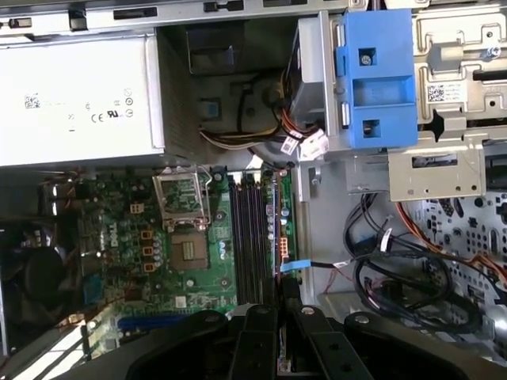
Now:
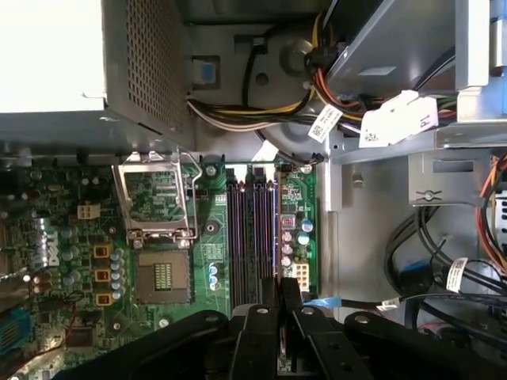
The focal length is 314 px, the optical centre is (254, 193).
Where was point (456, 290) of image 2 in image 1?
[384, 250]
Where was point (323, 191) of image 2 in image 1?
[297, 187]
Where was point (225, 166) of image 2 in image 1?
[227, 173]
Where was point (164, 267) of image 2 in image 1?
[188, 244]
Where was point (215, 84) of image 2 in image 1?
[218, 117]
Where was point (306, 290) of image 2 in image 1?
[286, 256]
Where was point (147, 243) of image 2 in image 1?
[177, 228]
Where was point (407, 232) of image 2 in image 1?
[357, 214]
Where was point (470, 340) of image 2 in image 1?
[402, 286]
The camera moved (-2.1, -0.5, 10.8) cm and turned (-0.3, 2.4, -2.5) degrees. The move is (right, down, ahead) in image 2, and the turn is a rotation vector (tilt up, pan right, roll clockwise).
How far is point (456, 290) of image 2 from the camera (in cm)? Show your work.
Same point in image 1: (384, 250)
Lens distortion: small
Without the rotation = (384, 250) rotated by (0.3, -2.4, 2.5) degrees = (366, 253)
Shift in x = 366 − 456 = -90 px
Pixels from centre = 366 − 254 = 112 px
Depth = (focal length × move right − pixels from centre × move ahead) / shift = (314 × (-2.1) − 112 × 10.8) / (-90) = (-659.4 − 1209.6) / (-90) = -1869 / (-90) = 20.8 cm
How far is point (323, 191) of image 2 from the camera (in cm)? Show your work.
Same point in image 1: (297, 187)
Lens distortion: small
Without the rotation = (297, 187) rotated by (0.3, -2.4, 2.5) degrees = (284, 187)
Shift in x = 284 − 323 = -39 px
Pixels from centre = 284 − 254 = 30 px
Depth = (focal length × move right − pixels from centre × move ahead) / shift = (314 × (-2.1) − 30 × 10.8) / (-39) = (-659.4 − 324) / (-39) = -983.4 / (-39) = 25.2 cm
